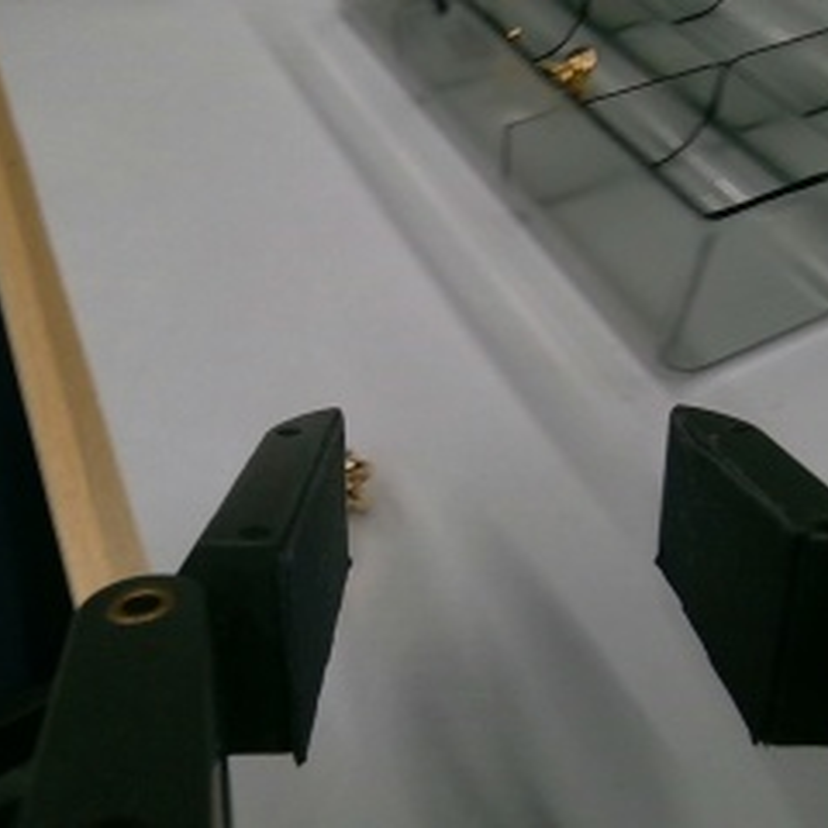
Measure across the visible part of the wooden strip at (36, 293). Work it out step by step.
Real size: about 1.4 cm
Edge pixels: (0, 303), (64, 287)
Apparent size = sqrt((64 - 0)^2 + (303 - 287)^2) = 66 px
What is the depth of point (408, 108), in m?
0.214
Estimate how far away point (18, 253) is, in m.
0.181
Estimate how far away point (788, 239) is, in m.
0.129
